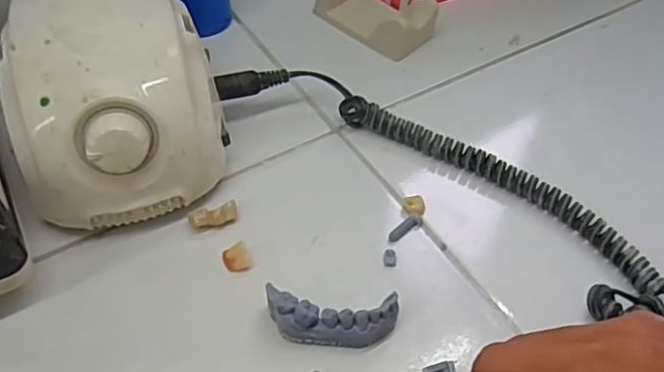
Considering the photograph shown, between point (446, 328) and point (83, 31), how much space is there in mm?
240

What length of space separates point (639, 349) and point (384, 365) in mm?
124

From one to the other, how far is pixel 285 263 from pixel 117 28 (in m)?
0.153

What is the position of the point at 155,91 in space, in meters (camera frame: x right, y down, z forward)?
(-0.089, -0.049, 0.301)

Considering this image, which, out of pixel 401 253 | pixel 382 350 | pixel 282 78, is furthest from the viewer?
pixel 282 78

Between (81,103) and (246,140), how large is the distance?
10.6cm

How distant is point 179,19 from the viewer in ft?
1.097

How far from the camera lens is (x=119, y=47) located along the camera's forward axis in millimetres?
305

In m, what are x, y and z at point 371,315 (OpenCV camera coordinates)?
(0.020, 0.061, 0.276)

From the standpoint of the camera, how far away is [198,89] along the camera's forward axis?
0.322 m

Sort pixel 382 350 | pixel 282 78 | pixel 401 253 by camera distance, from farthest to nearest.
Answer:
pixel 282 78 → pixel 401 253 → pixel 382 350

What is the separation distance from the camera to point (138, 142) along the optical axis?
0.944 ft

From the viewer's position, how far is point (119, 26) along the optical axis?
1.023 feet

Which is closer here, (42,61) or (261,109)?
(42,61)

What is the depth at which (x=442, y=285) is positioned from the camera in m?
0.308

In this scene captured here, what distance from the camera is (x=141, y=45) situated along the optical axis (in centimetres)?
30.8

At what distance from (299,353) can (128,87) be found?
15.6 cm

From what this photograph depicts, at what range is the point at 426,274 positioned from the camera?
12.28 inches

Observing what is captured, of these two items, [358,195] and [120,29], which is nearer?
[120,29]

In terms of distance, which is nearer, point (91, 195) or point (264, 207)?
point (91, 195)

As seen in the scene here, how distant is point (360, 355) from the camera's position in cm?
28.3

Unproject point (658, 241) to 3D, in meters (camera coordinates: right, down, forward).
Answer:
(0.354, 0.061, 0.601)

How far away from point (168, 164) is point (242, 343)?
3.89 inches
